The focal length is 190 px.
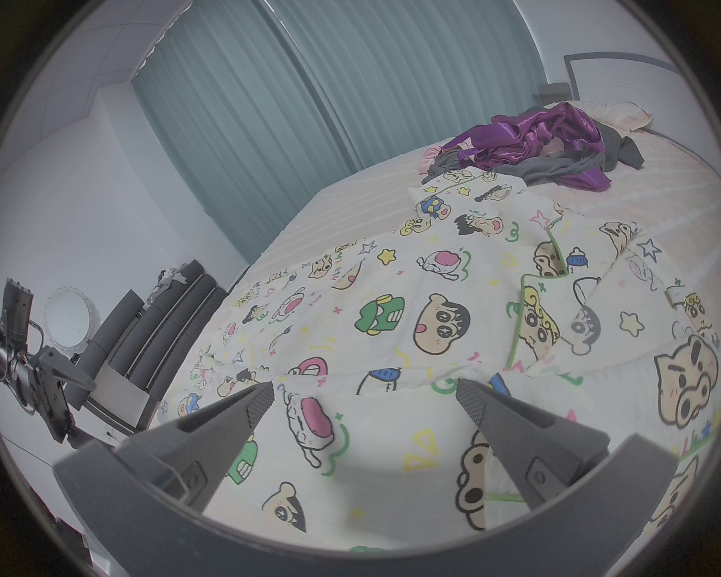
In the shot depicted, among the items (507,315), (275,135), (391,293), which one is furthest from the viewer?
(275,135)

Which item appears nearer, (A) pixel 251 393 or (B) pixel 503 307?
(A) pixel 251 393

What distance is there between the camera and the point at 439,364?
0.373 feet

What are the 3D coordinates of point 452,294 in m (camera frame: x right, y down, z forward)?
(0.075, 0.005, 0.149)

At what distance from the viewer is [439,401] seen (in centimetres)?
8.9

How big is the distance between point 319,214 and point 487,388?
2.229 ft

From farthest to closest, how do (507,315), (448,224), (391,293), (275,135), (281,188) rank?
(281,188) → (275,135) → (448,224) → (391,293) → (507,315)

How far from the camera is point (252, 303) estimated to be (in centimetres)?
33.8

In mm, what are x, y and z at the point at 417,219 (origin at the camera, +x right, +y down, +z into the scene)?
(80, -97, 260)

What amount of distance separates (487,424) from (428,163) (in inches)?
22.19

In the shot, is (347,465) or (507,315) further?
(507,315)

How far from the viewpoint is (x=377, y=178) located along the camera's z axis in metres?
0.675

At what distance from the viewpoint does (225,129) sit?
114.4cm

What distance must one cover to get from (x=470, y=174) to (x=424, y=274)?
23.0cm

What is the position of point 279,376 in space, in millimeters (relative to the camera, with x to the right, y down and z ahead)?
(-68, 74, 148)

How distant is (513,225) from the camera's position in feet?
0.536

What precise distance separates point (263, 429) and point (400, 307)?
0.151 m

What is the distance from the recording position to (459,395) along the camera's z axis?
8.6 centimetres

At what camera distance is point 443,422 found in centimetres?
8.1

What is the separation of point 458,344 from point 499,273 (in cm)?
7.1

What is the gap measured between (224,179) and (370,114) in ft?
4.637

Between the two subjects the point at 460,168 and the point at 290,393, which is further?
the point at 460,168

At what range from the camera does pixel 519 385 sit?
0.078 meters
